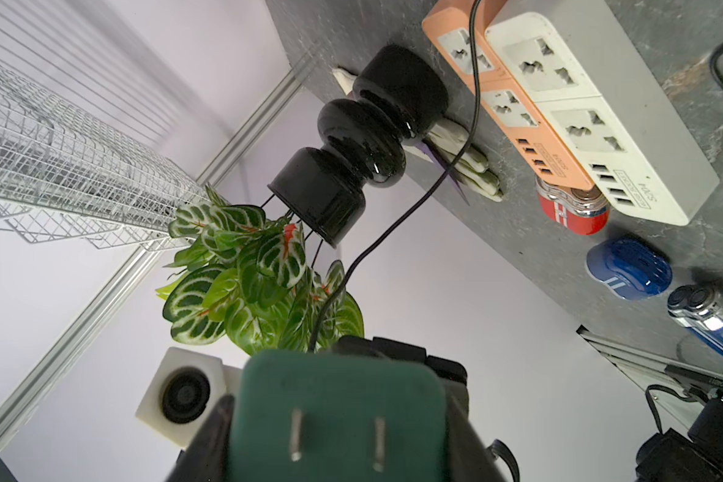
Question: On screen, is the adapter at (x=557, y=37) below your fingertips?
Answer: No.

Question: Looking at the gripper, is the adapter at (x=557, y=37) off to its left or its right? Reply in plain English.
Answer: The adapter at (x=557, y=37)? right.

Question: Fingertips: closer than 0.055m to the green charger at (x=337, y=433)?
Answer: yes

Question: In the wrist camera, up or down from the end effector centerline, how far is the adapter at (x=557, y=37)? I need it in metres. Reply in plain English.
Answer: Roughly 0.059m up.

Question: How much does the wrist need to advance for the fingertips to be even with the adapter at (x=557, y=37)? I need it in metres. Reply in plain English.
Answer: About 0.150m along the axis.

